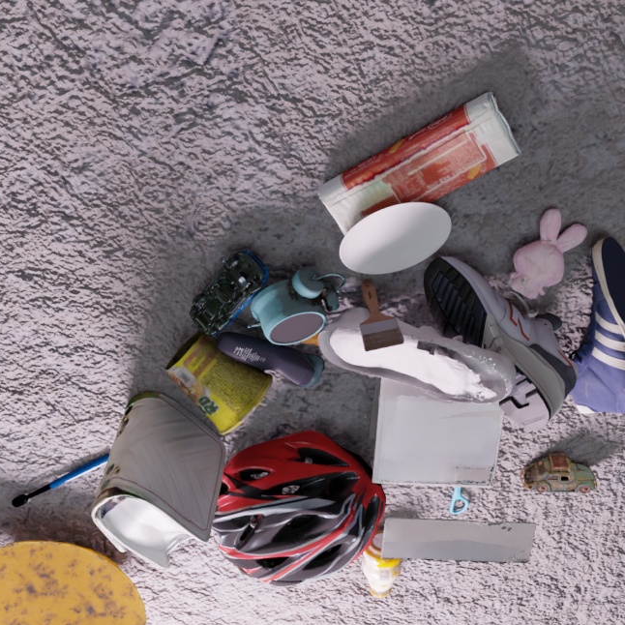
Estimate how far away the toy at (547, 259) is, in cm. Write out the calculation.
Edges: (560, 211), (511, 288)
True size across the view ≈ 11.0 cm
Size in pixels = sqrt((560 - 511)^2 + (288 - 211)^2) = 91 px
Focal length ≈ 890 px
Depth = focal length * true size / size in pixels = 890 * 11.0 / 91 = 107.6 cm
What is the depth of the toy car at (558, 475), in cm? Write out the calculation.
Edges: (521, 475), (595, 475)
True size across the view ≈ 10.6 cm
Size in pixels = 595 - 521 = 74 px
Depth = focal length * true size / size in pixels = 890 * 10.6 / 74 = 127.5 cm
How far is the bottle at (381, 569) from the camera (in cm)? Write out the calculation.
Edges: (381, 532), (381, 598)
True size across the view ≈ 10.0 cm
Size in pixels = 598 - 532 = 66 px
Depth = focal length * true size / size in pixels = 890 * 10.0 / 66 = 134.8 cm
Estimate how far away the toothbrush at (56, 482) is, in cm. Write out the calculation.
Edges: (12, 504), (108, 457)
True size across the view ≈ 15.0 cm
Size in pixels = sqrt((108 - 12)^2 + (504 - 457)^2) = 107 px
Depth = focal length * true size / size in pixels = 890 * 15.0 / 107 = 124.8 cm
